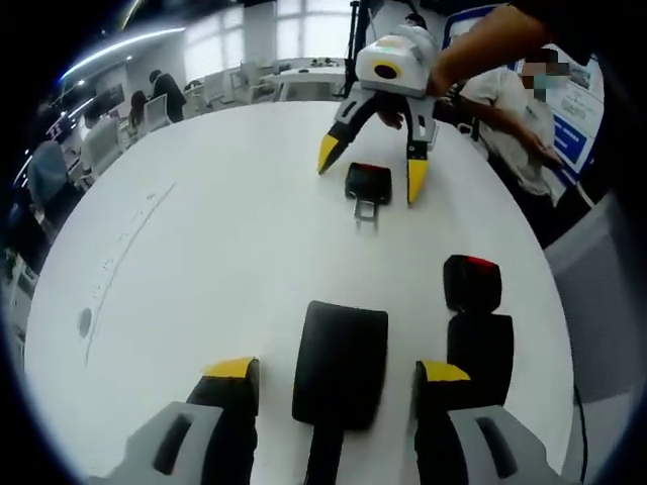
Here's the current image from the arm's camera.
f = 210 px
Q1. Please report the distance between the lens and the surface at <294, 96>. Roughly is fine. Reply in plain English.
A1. That's 208 cm.

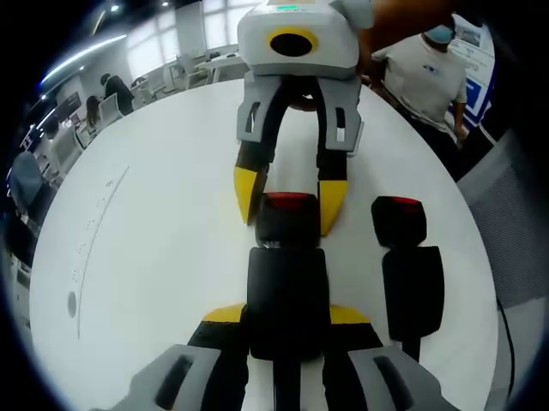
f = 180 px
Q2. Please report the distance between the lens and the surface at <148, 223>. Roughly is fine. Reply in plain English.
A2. That's 17 cm.

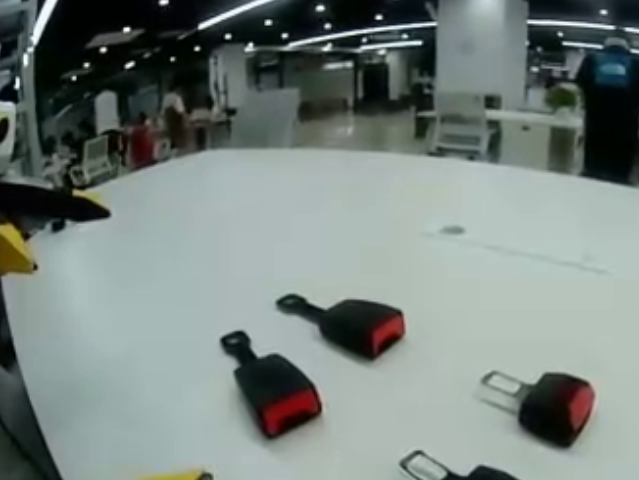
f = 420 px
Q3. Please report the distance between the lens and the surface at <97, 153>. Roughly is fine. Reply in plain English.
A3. That's 482 cm.

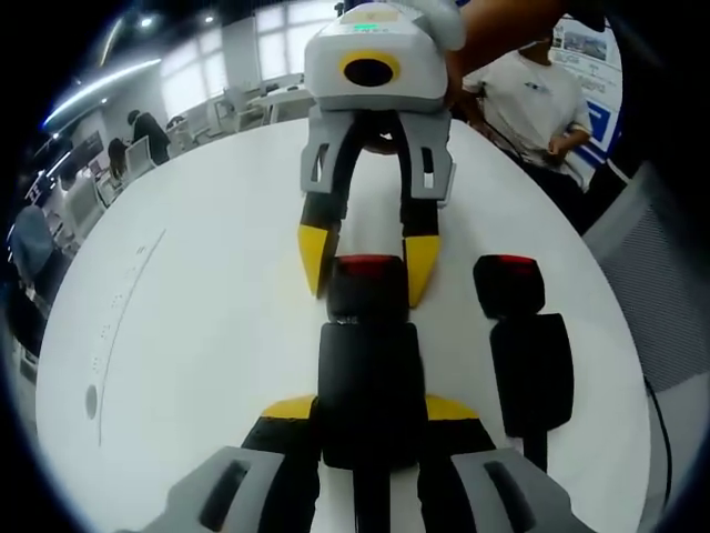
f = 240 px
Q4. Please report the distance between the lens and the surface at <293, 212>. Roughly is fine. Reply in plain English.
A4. That's 23 cm.

